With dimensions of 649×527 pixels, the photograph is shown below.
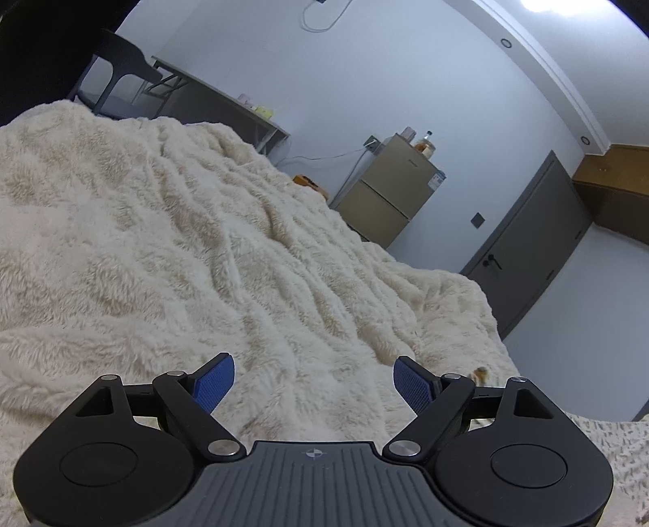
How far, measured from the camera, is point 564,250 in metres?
1.93

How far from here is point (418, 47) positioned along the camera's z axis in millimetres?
1516

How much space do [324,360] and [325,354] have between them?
0.44 inches

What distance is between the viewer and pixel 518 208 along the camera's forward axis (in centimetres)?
186.7

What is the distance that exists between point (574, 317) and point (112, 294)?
255.5cm

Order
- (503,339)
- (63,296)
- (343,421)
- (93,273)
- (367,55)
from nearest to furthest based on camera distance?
(63,296) < (93,273) < (343,421) < (367,55) < (503,339)

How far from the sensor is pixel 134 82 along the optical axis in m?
1.31

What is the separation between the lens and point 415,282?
845 millimetres

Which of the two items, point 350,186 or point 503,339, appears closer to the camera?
point 350,186

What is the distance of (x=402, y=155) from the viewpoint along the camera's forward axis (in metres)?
1.46

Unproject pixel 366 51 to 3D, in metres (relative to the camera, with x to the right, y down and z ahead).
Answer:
(0.329, -1.568, 1.557)

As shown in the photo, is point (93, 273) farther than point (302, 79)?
No

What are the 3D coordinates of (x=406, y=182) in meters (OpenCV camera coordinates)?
(0.479, -0.560, 1.512)

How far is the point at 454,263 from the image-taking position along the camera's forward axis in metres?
2.07

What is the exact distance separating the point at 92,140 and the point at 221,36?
2002 mm

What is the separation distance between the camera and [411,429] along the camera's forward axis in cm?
6.9

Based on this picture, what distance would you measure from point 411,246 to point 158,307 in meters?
1.98

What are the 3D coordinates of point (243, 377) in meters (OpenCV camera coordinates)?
(-0.061, 0.075, 0.240)

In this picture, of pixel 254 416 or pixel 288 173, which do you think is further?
pixel 288 173

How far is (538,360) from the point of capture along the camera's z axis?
70.93 inches

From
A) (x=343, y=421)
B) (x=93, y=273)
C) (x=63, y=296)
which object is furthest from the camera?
(x=343, y=421)

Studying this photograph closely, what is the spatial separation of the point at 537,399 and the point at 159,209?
407 mm

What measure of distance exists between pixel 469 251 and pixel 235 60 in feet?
7.03
